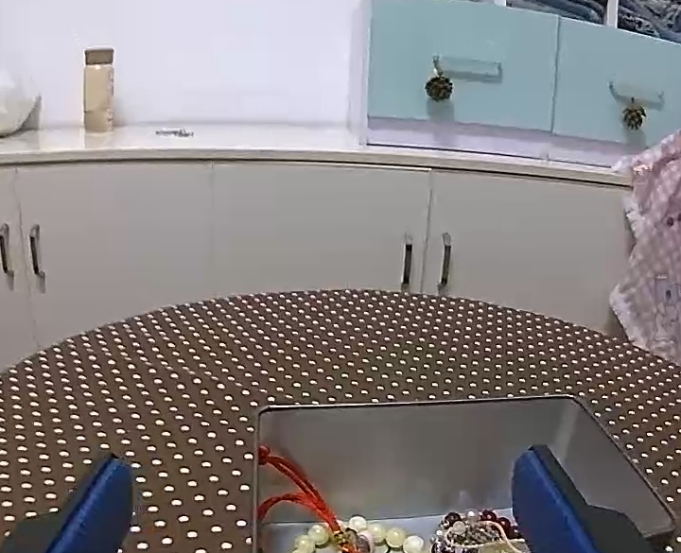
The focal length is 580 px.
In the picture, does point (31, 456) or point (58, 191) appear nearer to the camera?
point (31, 456)

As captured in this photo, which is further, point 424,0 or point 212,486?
point 424,0

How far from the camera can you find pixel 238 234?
1.00 m

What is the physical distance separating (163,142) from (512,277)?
0.69 meters

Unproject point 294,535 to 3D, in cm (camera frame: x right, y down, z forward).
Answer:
(-1.9, 11.2, 23.6)

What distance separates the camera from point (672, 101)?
1.04 m

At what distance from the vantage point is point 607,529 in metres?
0.08

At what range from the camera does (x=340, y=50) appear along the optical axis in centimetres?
133.1

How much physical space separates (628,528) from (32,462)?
0.29 metres

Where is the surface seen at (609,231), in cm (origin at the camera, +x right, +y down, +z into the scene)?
(51.3, -9.1, 103.3)

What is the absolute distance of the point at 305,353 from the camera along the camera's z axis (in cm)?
41.4

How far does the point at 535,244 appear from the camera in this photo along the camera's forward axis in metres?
1.03

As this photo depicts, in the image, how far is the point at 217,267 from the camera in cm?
101.4

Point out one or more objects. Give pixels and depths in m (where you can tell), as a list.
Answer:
- pearl bracelet [367,544]
- red cord [306,490]
- open metal tin [469,475]: 0.250 m

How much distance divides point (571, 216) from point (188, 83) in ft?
3.04

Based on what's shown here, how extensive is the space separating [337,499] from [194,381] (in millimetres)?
155

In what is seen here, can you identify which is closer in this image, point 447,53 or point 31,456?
point 31,456

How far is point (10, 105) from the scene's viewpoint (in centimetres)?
119.2
